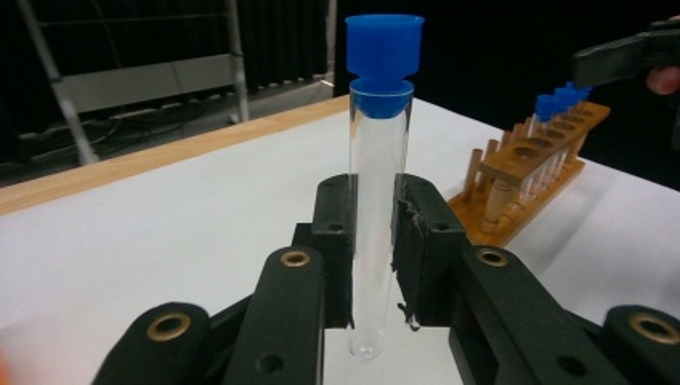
Measured point to point, the tube @ (377, 199) and the spot at pixel (217, 363) are 4.5 cm apart.
Measured from the camera, the spot at pixel (586, 117) sits behind the tube @ (377, 199) by 29.0 cm.
Comparing the spot at pixel (217, 363) and the spot at pixel (554, 291), the smaller distance from the camera belongs to the spot at pixel (217, 363).
The spot at pixel (198, 79) lies at roughly 172.5 cm from the camera.
The distance between the lens and the spot at pixel (311, 56) is 260.3 cm.
The estimated distance from the spot at pixel (311, 56) to the spot at pixel (554, 291) is 259.8 cm.
